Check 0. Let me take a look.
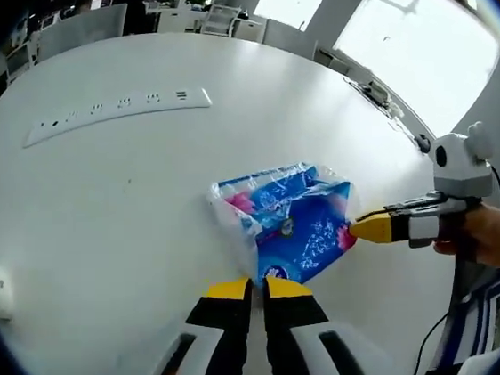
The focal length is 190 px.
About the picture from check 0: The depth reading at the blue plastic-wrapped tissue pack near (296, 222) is fifteen centimetres.
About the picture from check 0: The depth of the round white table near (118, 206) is thirteen centimetres.
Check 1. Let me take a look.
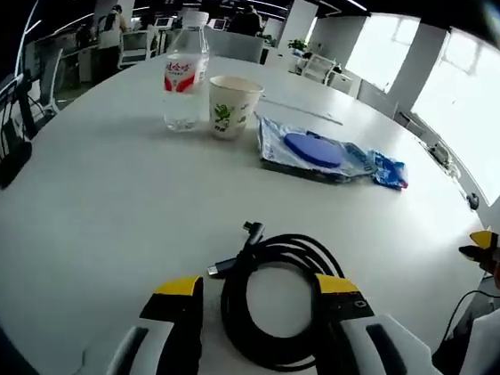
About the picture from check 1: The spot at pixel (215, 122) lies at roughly twenty-five centimetres from the camera.
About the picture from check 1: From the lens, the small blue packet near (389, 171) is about thirty-two centimetres away.
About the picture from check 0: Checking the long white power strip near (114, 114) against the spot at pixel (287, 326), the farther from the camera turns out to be the long white power strip near (114, 114).
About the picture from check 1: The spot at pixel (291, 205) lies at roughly twenty-one centimetres from the camera.
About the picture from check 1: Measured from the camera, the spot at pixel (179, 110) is twenty-three centimetres away.
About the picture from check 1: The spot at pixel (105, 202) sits fifteen centimetres from the camera.
